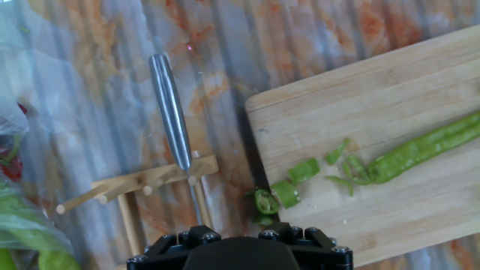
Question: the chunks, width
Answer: 1.0in

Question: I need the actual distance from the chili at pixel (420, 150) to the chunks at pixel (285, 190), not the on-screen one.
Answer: 6.1in

